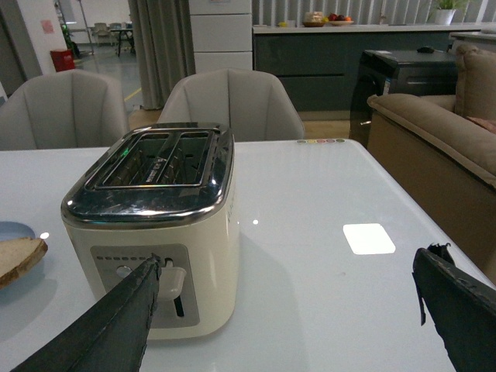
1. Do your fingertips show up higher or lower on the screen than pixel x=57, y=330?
In the picture, the fingertips appear higher than pixel x=57, y=330.
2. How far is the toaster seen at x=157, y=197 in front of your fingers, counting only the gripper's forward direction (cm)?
Still 15 centimeters.
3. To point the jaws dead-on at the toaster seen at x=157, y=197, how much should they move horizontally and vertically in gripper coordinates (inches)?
The sideways and vertical offset from the gripper's axis to the toaster seen at x=157, y=197 is 3 inches to the left and 3 inches down.
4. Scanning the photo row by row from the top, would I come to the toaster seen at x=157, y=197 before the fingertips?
Yes.
